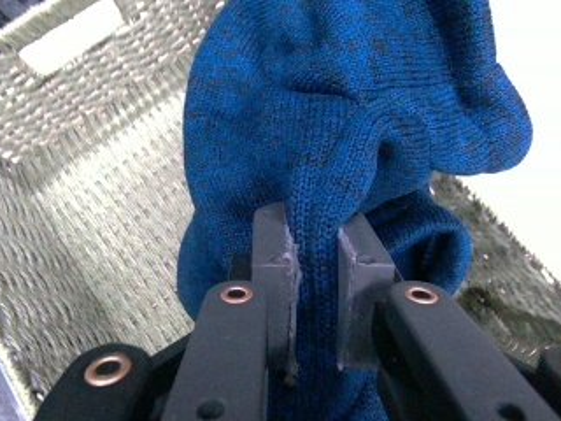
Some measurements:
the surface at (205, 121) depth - 13.2 cm.
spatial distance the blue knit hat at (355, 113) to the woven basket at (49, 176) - 34.7 cm.
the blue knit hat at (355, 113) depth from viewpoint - 9.6 cm.
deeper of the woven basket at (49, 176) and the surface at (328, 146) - The woven basket at (49, 176).
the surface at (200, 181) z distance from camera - 12.6 cm.
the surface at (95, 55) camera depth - 31.5 cm.
